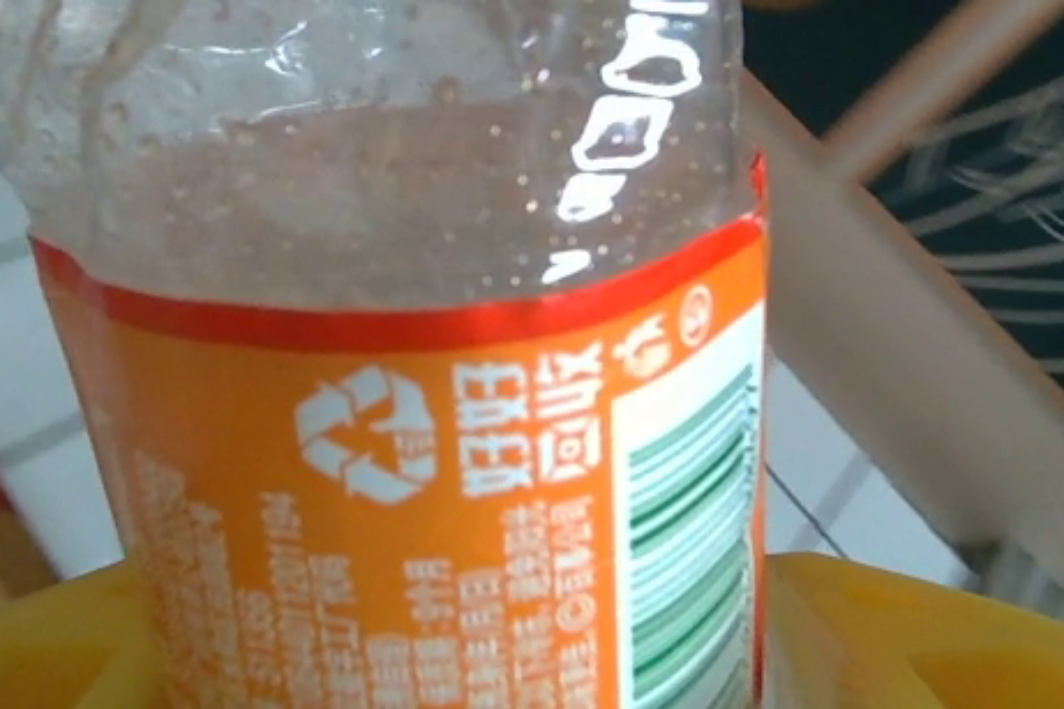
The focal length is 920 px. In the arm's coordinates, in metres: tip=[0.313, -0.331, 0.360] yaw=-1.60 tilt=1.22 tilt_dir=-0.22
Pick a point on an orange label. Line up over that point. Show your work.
Orange label: pixel (446, 546)
Going straight down, the gripper lands at: (505, 589)
Error right in the image ≈ -0.023 m
Error up in the image ≈ -0.014 m (measured in the arm's xy plane; from this camera angle, the point appears above the landing spot)
Image right, in the arm's axes = (cos(yaw), sin(yaw)) = (cos(-1.60), sin(-1.60)) = (-0.029, -1.000)
Image up, in the arm's axes = (-sin(yaw), cos(yaw)) = (1.000, -0.029)
Move = error right * image right + error up * image up = -0.023 * (-0.029, -1.000) + (-0.014) * (1.000, -0.029) = (-0.013, 0.023) m
New position = tip + move = (0.313, -0.331) + (-0.013, 0.023) = (0.300, -0.308) m
Distance to move = sqrt((-0.013)^2 + 0.023^2) = 0.026 m
Lined up to begin with (within 0.02 m)? 0.026 >= 0.02, so no
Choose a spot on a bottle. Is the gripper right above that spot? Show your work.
Bottle: pixel (257, 15)
Going straight down, the gripper lands at: (505, 589)
Error right in the image ≈ -0.042 m
Error up in the image ≈ 0.018 m
Image right, in the arm's axes = (cos(yaw), sin(yaw)) = (cos(-1.60), sin(-1.60)) = (-0.029, -1.000)
Image up, in the arm's axes = (-sin(yaw), cos(yaw)) = (1.000, -0.029)
Move = error right * image right + error up * image up = -0.042 * (-0.029, -1.000) + 0.018 * (1.000, -0.029) = (0.019, 0.041) m
New position = tip + move = (0.313, -0.331) + (0.019, 0.041) = (0.332, -0.290) m
Distance to move = sqrt(0.019^2 + 0.041^2) = 0.045 m
Lined up (within 0.02 m)? 0.045 >= 0.02, so no
